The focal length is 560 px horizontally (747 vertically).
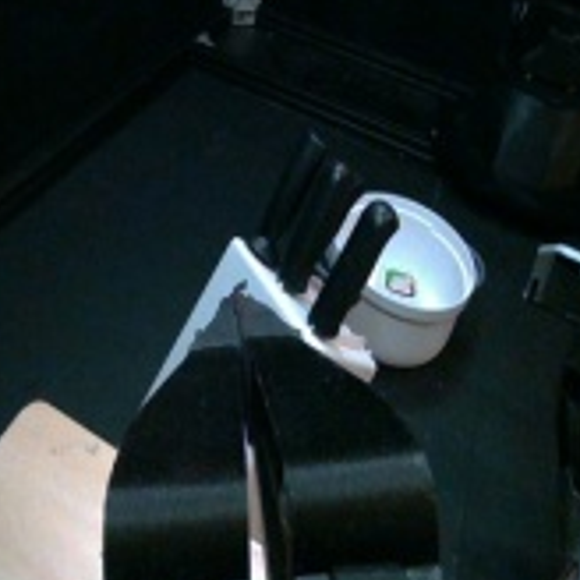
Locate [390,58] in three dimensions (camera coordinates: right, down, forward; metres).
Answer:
(0.161, -0.281, 0.900)

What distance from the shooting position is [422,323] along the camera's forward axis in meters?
0.484

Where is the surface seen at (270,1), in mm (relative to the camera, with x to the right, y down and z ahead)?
(-34, -376, 942)

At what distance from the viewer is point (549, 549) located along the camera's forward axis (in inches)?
17.39

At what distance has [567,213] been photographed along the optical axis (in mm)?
697

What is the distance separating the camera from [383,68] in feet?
2.913

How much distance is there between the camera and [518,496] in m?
0.465

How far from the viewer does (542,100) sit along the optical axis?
0.653m

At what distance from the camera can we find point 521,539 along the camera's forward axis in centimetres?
44.3

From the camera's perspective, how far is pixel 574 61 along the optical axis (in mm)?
630

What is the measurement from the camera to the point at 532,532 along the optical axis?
44.8 cm
